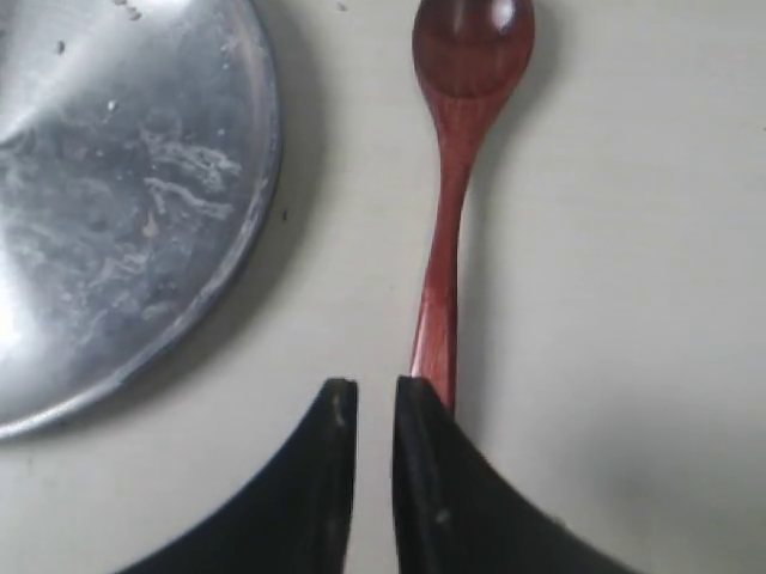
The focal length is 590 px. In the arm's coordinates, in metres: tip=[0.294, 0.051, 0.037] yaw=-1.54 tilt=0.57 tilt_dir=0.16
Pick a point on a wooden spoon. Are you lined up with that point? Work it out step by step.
Wooden spoon: at (472, 44)
Spot straight below the gripper: (390, 409)
Offset right in the picture: about 0.026 m
Offset up in the picture: about 0.119 m
Picture right, in the arm's axes = (cos(yaw), sin(yaw)) = (cos(-1.54), sin(-1.54)) = (0.031, -1.000)
Picture up, in the arm's axes = (-sin(yaw), cos(yaw)) = (1.000, 0.031)
Move = offset right * picture right + offset up * picture up = 0.026 * (0.031, -1.000) + 0.119 * (1.000, 0.031) = (0.120, -0.022) m
Target = tip + move = (0.294, 0.051) + (0.120, -0.022) = (0.414, 0.029) m
Length of the move = sqrt(0.120^2 + (-0.022)^2) = 0.122 m
Lined up (within 0.02 m)? 0.122 >= 0.02, so no
